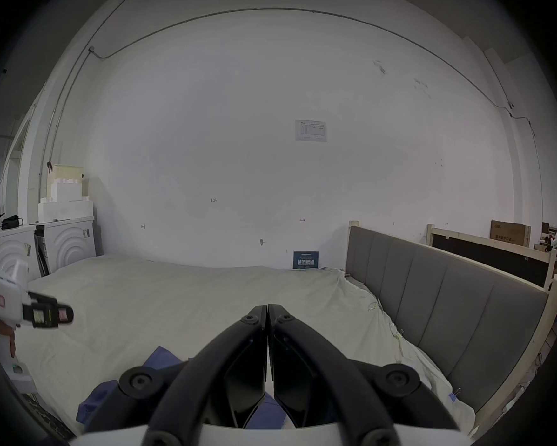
Does pixel (242, 294) or pixel (372, 170) sit farther from the camera?
pixel (372, 170)
Let me know the depth of pixel (332, 205).
about 121.8 cm
Distance of pixel (228, 159) from camera < 200 cm? Answer yes or no.
yes
What's the camera's distance to pixel (184, 163)?
about 116.2 cm
